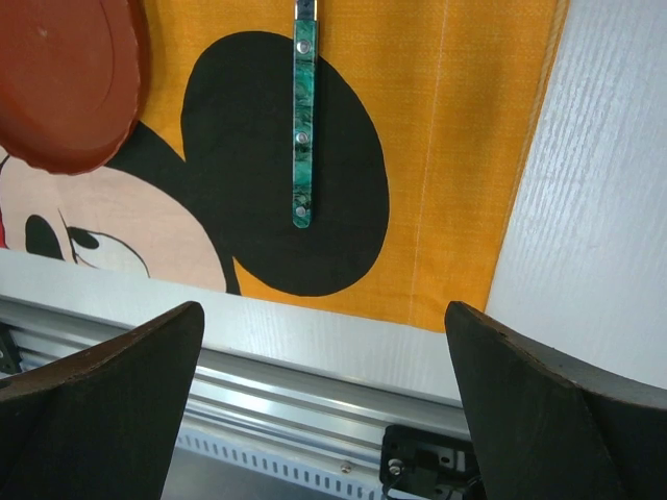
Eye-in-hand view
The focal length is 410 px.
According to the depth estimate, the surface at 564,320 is 9.5 in from the camera.
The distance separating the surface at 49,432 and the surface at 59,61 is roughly 10.8 in.
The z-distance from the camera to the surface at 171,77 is 9.5 in.
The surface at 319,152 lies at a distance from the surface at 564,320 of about 6.9 in.
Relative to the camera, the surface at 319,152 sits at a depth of 9.3 in.
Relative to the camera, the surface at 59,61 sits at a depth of 10.1 in.
